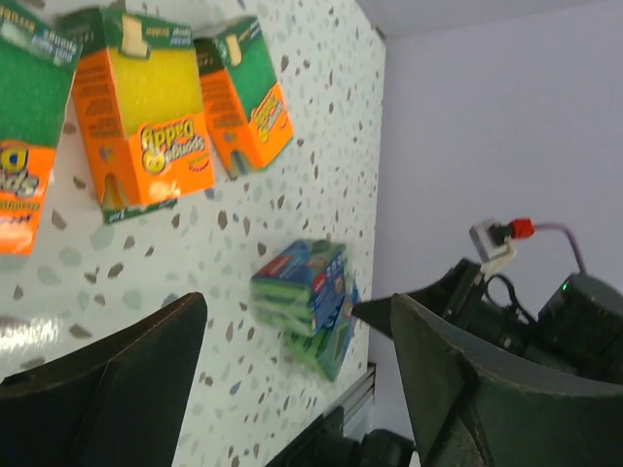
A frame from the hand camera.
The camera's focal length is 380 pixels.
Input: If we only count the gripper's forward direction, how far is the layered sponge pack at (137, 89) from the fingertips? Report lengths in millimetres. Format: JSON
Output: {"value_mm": 143}
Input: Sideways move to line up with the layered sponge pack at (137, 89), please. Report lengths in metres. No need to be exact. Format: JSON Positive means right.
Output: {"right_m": -0.10}
